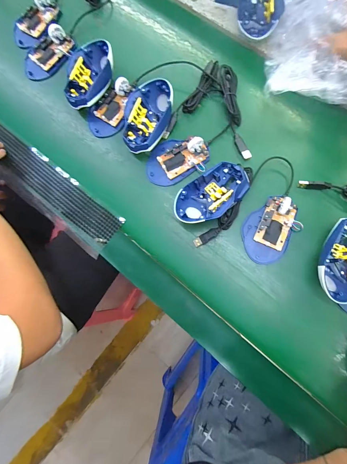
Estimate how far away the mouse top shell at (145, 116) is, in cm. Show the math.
Endpoints: (150, 80), (145, 152)
True size ≈ 12.0 cm
Size in the image = √((150 - 145)² + (152 - 80)²) = 72 px
Focal length ≈ 220 px
Distance = focal length · true size / size in the image = 220 · 12.0 / 72 = 36.7 cm
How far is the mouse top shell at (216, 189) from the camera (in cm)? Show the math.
Endpoints: (176, 218), (246, 171)
True size ≈ 13.0 cm
Size in the image = √((246 - 176)² + (218 - 171)²) = 84 px
Distance = focal length · true size / size in the image = 220 · 13.0 / 84 = 34.0 cm
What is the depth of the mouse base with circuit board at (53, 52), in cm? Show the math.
Endpoints: (66, 33), (29, 79)
True size ≈ 10.8 cm
Size in the image = √((66 - 29)² + (79 - 33)²) = 59 px
Distance = focal length · true size / size in the image = 220 · 10.8 / 59 = 40.3 cm
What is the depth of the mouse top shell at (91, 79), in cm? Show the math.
Endpoints: (96, 40), (86, 107)
True size ≈ 12.0 cm
Size in the image = √((96 - 86)² + (107 - 40)²) = 68 px
Distance = focal length · true size / size in the image = 220 · 12.0 / 68 = 38.8 cm
